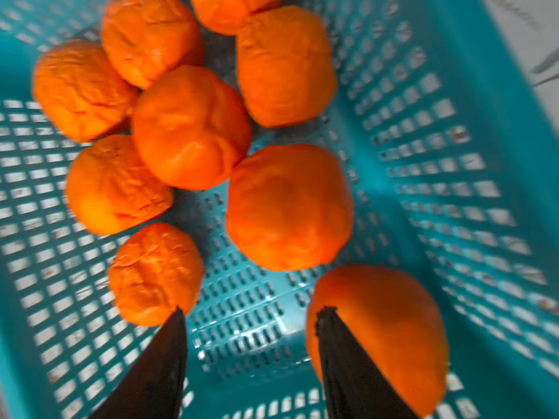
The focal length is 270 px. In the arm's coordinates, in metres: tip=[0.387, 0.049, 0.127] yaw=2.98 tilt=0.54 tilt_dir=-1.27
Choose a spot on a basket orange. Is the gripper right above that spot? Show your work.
Basket orange: at (396, 313)
Going straight down, the gripper lands at: (282, 277)
Offset right in the image ≈ 0.056 m
Offset up in the image ≈ -0.012 m
Image right, in the arm's axes = (cos(yaw), sin(yaw)) = (cos(2.98), sin(2.98)) = (-0.987, 0.161)
Image up, in the arm's axes = (-sin(yaw), cos(yaw)) = (-0.161, -0.987)
Move = offset right × image right + offset up × image up = 0.056 × (-0.987, 0.161) + (-0.012) × (-0.161, -0.987) = (-0.053, 0.021) m
New position = tip + move = (0.387, 0.049) + (-0.053, 0.021) = (0.334, 0.070) m
Length of the move = √((-0.053)² + 0.021²) = 0.057 m
Lined up (within 0.02 m)? 0.057 ≥ 0.02, so no
